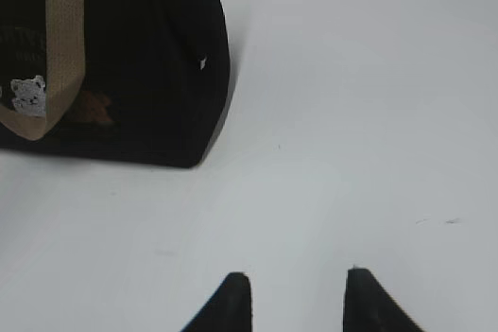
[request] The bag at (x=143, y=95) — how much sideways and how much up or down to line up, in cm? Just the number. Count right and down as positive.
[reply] [-12.1, -0.2]
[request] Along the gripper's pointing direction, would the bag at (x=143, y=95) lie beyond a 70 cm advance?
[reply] nope
